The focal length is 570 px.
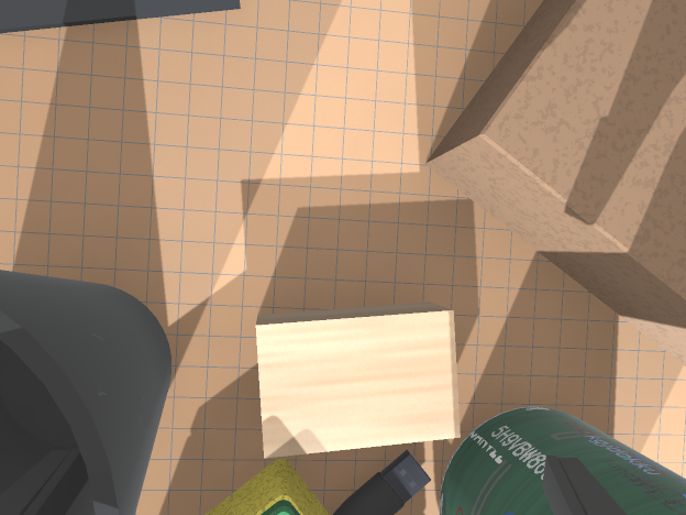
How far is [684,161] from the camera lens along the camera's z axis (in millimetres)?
151

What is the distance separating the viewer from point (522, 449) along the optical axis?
0.17 metres

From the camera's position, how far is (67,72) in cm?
18.0

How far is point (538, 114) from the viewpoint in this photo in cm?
14.5

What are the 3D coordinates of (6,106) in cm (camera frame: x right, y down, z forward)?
(-10.5, -4.7, 17.8)

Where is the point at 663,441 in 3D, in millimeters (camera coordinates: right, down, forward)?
(118, 68, 209)

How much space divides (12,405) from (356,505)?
0.11m

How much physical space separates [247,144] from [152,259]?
0.05 m

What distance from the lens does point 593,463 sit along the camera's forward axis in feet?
0.48

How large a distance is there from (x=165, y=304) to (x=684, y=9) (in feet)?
0.57

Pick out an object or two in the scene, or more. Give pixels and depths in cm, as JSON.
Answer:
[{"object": "cup", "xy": [87, 377], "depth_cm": 8.3}, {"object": "plug", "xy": [385, 491], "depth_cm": 18.6}, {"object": "block", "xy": [356, 377], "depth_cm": 16.8}]

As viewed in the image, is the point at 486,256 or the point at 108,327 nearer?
the point at 108,327

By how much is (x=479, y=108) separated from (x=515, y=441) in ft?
0.33

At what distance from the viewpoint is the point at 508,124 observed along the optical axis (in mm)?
144

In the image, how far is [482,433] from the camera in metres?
0.19

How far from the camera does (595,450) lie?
155 mm

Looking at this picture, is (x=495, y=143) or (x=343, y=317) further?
(x=343, y=317)

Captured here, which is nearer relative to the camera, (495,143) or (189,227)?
(495,143)
